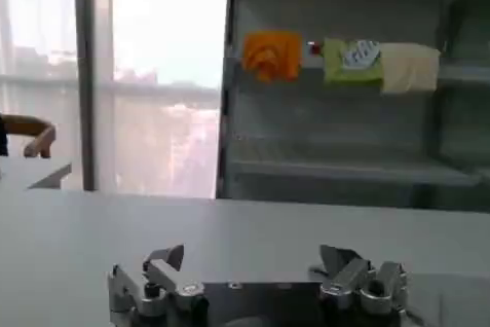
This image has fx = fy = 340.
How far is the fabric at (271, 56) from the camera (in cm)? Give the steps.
Actual size: about 18.0 cm
Edges: (243, 56), (300, 56)
Apparent size = 300 - 243 = 57 px
Distance = focal length * actual size / apparent size = 340 * 18.0 / 57 = 107.4 cm
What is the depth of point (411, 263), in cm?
44.7
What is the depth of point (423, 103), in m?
1.50
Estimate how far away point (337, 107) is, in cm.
150.2
